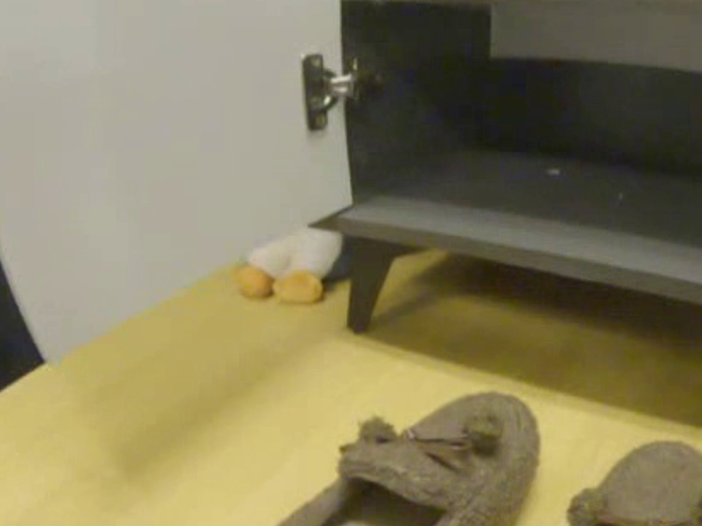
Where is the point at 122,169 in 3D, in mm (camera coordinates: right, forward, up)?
(-127, 274, 59)

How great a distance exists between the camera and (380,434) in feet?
0.82

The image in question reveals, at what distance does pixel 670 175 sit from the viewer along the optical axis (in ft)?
1.42

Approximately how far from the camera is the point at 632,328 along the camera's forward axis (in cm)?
39.6

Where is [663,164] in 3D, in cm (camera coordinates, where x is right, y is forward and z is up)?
(29.6, 46.7, 12.1)

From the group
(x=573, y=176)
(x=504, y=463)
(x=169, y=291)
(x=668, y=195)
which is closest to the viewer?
(x=504, y=463)

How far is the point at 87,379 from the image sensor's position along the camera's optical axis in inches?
17.84

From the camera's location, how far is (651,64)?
44.2cm

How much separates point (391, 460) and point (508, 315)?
0.891ft

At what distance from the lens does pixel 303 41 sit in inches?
13.64

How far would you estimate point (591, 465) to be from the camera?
268 mm

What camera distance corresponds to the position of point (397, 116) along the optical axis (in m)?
0.45

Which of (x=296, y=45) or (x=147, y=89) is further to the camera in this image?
(x=296, y=45)

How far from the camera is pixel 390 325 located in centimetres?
46.4

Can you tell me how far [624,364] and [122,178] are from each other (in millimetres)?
361

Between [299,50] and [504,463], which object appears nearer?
[504,463]

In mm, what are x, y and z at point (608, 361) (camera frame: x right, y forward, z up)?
(188, 361, -80)

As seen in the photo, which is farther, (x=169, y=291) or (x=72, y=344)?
(x=169, y=291)

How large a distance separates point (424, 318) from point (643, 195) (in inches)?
8.53

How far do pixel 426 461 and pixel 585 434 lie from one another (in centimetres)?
14.1

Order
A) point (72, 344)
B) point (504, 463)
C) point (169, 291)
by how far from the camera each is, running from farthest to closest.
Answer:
point (169, 291) → point (72, 344) → point (504, 463)

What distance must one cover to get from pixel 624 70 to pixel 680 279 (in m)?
0.33

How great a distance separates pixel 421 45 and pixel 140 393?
0.40 metres
